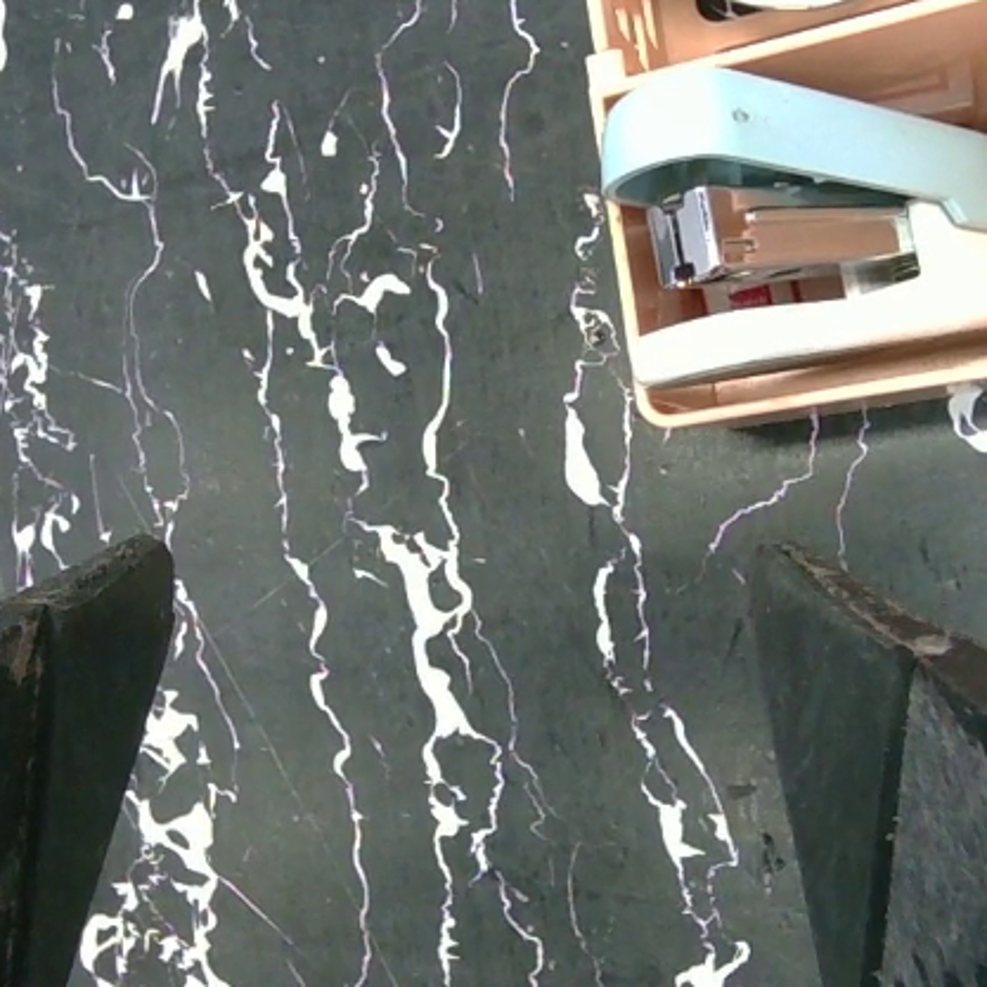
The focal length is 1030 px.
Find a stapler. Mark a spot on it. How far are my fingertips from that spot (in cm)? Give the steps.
Where the fingertips would meet: at (454, 560), depth ≈ 14.9 cm
Stapler: at (789, 181), depth ≈ 17.9 cm
Ahead = object depth - fingertip depth = 17.9 - 14.9 = 3.0 cm
Right of the fingertips ≈ 5.7 cm
Down from the fingertips ≈ -6.3 cm
Total distance = sqrt(ahead^2 + right^2 + down^2) = sqrt(3.0^2 + 5.7^2 + (-6.3)^2) = 9.0 cm
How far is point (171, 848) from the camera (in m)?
0.325
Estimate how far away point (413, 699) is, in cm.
29.8
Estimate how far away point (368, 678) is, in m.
0.302
